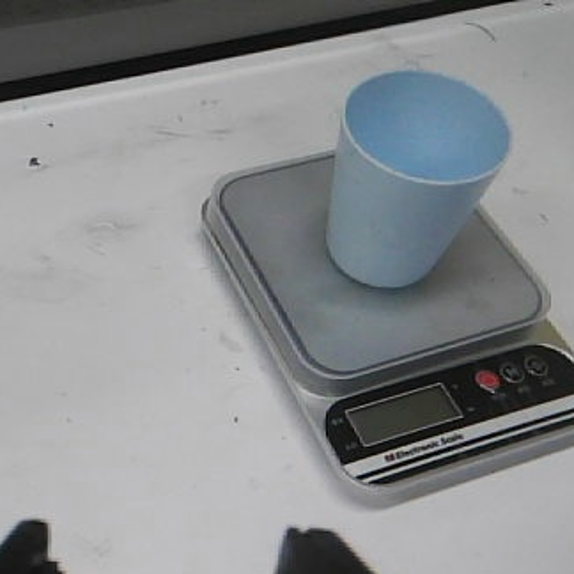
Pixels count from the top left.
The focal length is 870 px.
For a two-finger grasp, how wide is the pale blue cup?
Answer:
The pale blue cup: about 6.5 centimeters.
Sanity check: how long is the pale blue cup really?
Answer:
Around 9.9 centimeters long.
